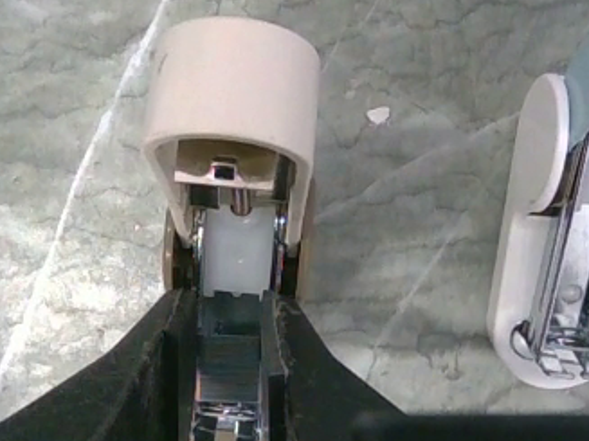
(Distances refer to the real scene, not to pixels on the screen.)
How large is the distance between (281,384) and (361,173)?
7.7 centimetres

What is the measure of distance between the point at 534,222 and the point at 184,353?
7.5cm

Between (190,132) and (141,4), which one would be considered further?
(141,4)

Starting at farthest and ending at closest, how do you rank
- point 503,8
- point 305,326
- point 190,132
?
point 503,8 → point 305,326 → point 190,132

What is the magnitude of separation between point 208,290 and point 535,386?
7.3 centimetres

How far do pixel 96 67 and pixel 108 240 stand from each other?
0.037 m

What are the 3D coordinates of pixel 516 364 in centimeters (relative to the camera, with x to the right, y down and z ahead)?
(4.7, 3.0, 16.7)

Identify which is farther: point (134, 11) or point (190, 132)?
point (134, 11)

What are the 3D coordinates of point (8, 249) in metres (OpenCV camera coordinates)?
(-0.064, 0.006, 0.171)

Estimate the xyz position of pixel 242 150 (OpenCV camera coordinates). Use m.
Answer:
(-0.007, -0.010, 0.109)

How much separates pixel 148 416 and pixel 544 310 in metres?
0.092

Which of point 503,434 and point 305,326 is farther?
point 305,326

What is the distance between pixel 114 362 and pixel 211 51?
0.143 feet

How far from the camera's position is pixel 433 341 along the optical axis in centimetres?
17.5

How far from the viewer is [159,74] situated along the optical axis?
3.83 inches

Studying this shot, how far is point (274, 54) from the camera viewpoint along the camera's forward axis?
95mm

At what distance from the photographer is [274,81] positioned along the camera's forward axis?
94mm

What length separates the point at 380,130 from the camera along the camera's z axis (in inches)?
6.39

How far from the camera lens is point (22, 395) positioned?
0.181m

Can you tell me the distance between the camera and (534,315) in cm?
16.0

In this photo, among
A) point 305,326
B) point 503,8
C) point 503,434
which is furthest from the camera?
point 503,8

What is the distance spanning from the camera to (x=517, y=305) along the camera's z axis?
0.163 metres

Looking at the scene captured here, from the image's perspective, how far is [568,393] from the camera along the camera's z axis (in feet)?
0.587
